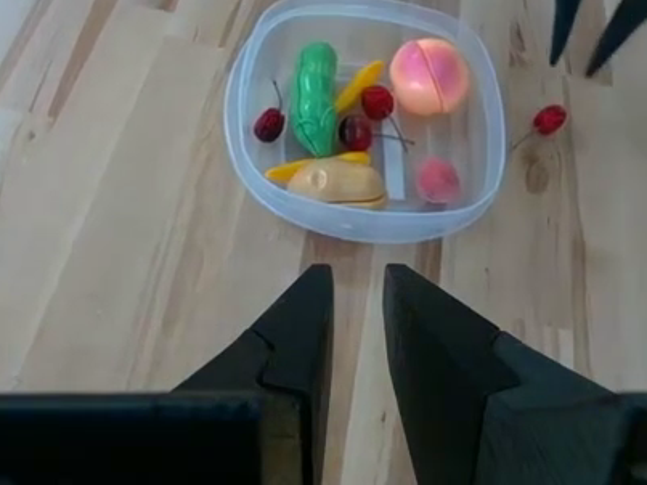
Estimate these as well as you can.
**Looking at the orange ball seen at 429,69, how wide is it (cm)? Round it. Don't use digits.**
five centimetres

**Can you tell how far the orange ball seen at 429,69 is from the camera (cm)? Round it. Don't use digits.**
thirty-four centimetres

